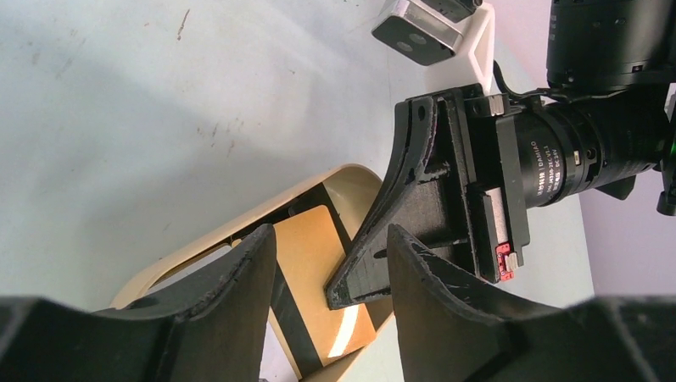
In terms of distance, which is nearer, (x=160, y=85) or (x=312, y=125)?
(x=160, y=85)

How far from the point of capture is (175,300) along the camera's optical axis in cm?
7.4

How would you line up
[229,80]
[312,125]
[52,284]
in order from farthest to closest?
[312,125] → [229,80] → [52,284]

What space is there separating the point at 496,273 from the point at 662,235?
2.602 ft

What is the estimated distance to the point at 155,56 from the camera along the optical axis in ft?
0.68

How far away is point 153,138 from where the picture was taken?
19.6cm

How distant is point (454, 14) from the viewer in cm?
17.7

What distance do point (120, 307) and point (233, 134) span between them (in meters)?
0.12

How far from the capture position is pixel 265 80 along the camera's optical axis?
0.26m

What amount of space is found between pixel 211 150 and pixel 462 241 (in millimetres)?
153

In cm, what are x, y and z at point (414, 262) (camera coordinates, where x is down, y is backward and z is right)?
(2.0, -10.1, 2.1)

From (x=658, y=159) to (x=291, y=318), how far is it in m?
0.22

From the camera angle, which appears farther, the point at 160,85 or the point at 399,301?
the point at 160,85

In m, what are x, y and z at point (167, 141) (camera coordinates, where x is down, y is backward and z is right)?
(-0.027, -0.201, -0.095)

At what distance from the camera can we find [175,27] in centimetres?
21.9

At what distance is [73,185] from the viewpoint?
166mm

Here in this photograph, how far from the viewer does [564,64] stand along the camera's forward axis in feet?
0.64

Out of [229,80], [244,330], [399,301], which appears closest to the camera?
[244,330]

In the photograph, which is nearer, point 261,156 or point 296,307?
point 296,307

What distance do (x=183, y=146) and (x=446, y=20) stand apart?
156 mm

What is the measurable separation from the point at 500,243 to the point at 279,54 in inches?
7.96

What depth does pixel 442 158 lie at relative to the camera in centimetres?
18.7

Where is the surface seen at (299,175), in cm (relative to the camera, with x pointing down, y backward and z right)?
(-1.1, -26.3, -2.8)
